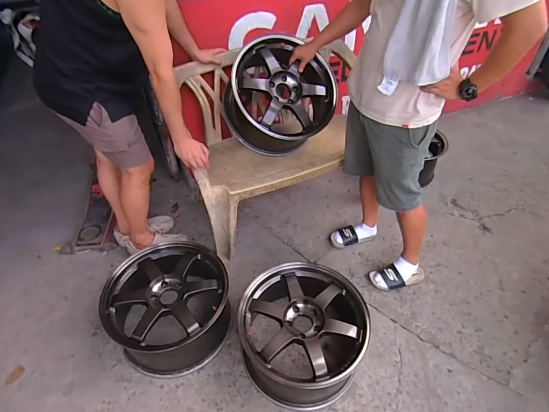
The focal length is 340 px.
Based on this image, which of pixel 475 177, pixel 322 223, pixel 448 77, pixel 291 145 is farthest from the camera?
pixel 475 177

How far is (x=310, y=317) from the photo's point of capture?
1.311 metres

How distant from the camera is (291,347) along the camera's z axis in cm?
142.8

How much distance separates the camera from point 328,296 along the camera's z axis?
4.480ft

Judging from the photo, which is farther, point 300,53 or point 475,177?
point 475,177

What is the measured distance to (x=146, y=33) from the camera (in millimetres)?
1075

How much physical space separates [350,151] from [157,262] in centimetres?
99.4

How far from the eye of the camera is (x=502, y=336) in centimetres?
148.3

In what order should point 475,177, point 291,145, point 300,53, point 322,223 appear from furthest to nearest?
1. point 475,177
2. point 322,223
3. point 291,145
4. point 300,53

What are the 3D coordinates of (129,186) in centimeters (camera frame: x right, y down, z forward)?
(-66.0, -9.0, 152.7)

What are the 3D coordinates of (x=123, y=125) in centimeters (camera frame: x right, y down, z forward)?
(-59.2, -31.8, 132.1)

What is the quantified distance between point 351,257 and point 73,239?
59.42 inches

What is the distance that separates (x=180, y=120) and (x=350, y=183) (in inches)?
51.05

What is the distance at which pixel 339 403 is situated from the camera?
4.206 ft

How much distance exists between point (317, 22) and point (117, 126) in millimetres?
1230

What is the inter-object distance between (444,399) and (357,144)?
1066 mm

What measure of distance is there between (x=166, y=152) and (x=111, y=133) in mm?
791

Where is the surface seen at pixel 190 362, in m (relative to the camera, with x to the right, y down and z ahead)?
(-0.345, 0.641, 1.380)

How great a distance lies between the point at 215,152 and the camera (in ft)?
5.809

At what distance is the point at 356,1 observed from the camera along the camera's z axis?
1350 millimetres

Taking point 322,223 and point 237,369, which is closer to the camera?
point 237,369

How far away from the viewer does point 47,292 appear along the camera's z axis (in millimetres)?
1606

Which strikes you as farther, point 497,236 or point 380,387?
point 497,236
